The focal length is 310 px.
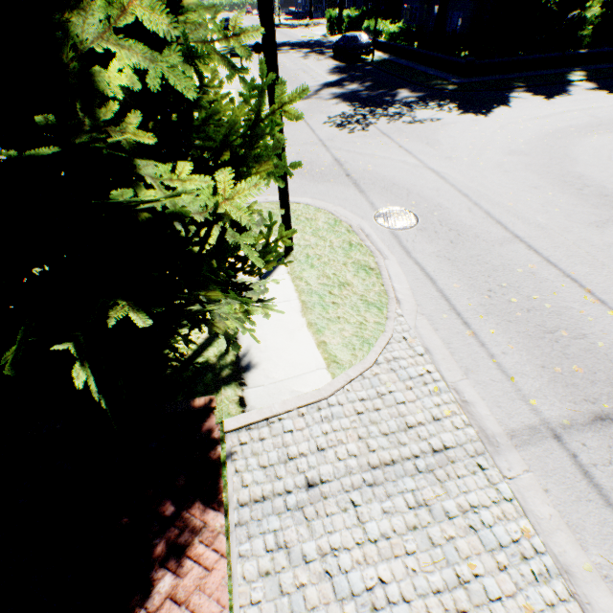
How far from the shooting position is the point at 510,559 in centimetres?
322

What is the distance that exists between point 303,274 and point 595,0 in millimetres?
31274

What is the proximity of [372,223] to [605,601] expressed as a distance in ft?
23.5

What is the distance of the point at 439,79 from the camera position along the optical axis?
19.2m

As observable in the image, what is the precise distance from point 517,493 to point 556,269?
4.91 meters

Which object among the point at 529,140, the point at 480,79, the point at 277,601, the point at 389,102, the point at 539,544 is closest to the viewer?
the point at 277,601

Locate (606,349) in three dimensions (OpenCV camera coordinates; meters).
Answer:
(4.90, 0.70, 5.00)

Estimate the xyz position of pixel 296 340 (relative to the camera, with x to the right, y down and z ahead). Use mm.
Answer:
(-173, 586, 5281)

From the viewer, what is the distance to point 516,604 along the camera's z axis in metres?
2.99

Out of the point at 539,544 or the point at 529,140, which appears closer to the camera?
the point at 539,544

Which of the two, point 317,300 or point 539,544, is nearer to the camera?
point 539,544

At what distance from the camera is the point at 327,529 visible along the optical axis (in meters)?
3.46

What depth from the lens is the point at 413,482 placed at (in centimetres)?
375

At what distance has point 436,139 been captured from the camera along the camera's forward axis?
12.0 m

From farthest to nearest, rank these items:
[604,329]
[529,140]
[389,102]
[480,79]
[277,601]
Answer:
1. [480,79]
2. [389,102]
3. [529,140]
4. [604,329]
5. [277,601]

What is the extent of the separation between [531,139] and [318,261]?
10.9 metres

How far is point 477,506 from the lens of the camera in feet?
11.7

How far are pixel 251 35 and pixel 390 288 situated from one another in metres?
4.40

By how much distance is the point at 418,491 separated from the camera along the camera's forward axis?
3678mm

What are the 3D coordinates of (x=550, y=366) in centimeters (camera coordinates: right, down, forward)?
(383, 94, 482)

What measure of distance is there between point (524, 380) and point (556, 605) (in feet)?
8.55

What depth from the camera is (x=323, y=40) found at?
36.3 meters

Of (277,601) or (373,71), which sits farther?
(373,71)
